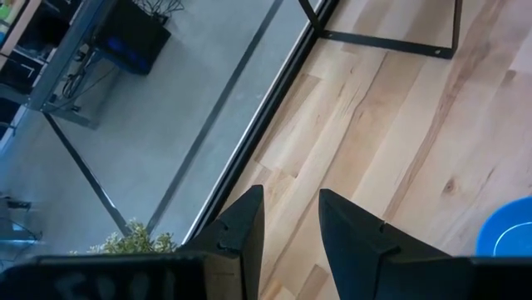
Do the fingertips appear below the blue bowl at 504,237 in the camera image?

no

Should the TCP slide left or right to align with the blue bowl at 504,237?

right

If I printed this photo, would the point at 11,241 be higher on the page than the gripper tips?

no

